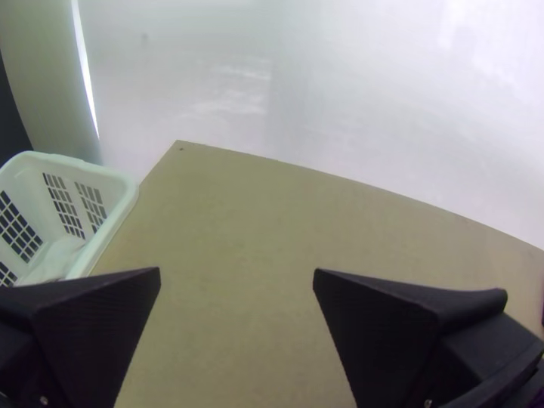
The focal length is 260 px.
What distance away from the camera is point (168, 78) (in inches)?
20.22

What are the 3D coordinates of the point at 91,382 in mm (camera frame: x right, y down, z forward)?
(-48, 51, 47)

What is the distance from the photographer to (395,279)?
32.4 centimetres

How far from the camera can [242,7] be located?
384 millimetres

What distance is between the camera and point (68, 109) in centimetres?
62.7

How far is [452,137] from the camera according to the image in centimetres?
45.8

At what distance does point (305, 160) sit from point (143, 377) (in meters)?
0.52

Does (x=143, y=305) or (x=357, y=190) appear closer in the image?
(x=143, y=305)

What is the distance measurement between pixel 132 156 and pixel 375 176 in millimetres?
685

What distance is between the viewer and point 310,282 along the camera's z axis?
0.31 meters

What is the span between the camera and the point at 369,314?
0.07m

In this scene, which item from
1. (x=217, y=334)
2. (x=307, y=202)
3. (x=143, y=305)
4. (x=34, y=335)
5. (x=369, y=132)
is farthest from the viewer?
(x=369, y=132)

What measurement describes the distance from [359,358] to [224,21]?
53.7cm

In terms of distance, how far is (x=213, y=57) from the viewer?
1.528ft

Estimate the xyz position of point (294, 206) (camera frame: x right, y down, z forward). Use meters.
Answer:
(0.034, 0.004, 0.390)

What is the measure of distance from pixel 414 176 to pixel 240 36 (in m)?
0.48

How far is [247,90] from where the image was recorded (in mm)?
504

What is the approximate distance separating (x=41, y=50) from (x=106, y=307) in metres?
0.96

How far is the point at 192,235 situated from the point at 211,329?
0.13 meters

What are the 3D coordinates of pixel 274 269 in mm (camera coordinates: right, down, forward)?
(4, 80, 312)

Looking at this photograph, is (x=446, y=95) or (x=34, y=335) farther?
(x=446, y=95)

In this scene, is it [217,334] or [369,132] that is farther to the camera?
[369,132]

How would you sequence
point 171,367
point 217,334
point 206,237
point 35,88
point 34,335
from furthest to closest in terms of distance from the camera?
point 35,88, point 206,237, point 217,334, point 171,367, point 34,335
